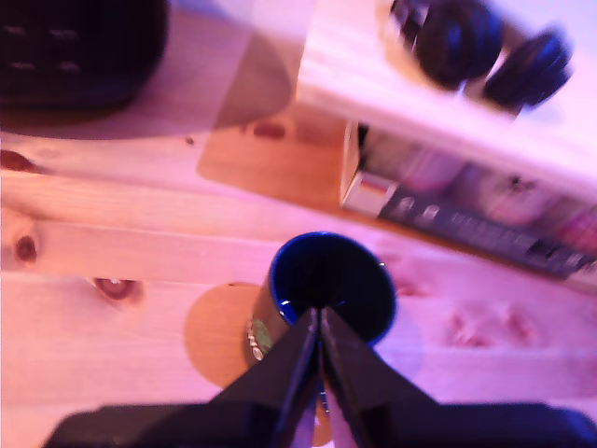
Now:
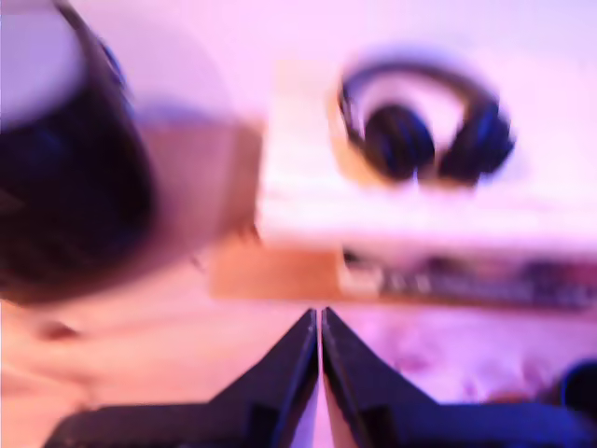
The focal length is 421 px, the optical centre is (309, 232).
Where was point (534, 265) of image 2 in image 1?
[542, 215]
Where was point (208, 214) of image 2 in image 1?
[210, 102]
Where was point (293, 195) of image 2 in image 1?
[339, 65]
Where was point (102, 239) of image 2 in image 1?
[98, 72]
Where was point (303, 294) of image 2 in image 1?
[303, 202]
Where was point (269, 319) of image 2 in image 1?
[263, 216]
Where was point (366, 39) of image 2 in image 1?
out of view
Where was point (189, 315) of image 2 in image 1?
[176, 190]
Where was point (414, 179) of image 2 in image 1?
[459, 91]
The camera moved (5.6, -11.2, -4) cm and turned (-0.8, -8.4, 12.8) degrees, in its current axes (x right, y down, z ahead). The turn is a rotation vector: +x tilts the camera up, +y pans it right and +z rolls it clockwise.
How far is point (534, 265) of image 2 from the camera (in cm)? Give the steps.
In image 1: (542, 215)
Lens distortion: small
With the camera's turn undone = (542, 215) rotated by (0.8, 8.4, -12.8) degrees = (619, 143)
Disparity in y = 143 - 265 = -122 px
Pixels from centre = 143 - 232 = -89 px
Depth = (focal length * move down - pixels from centre * move ahead) / disparity = (421 * (-11.2) - (-89) * (-4)) / (-122) = (-4715.2 - 356) / (-122) = -5071.2 / (-122) = 41.6 cm
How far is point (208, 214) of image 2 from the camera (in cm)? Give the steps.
In image 1: (210, 102)
Lens distortion: small
With the camera's turn undone = (210, 102) rotated by (0.8, 8.4, -12.8) degrees = (247, 117)
Disparity in y = 117 - 214 = -97 px
Pixels from centre = 117 - 232 = -115 px
Depth = (focal length * move down - pixels from centre * move ahead) / disparity = (421 * (-11.2) - (-115) * (-4)) / (-97) = (-4715.2 - 460) / (-97) = -5175.2 / (-97) = 53.4 cm
